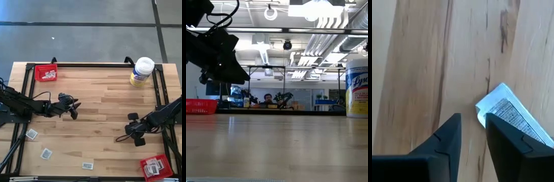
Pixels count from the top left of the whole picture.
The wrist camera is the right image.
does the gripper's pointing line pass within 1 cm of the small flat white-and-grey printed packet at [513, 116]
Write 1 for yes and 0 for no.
0
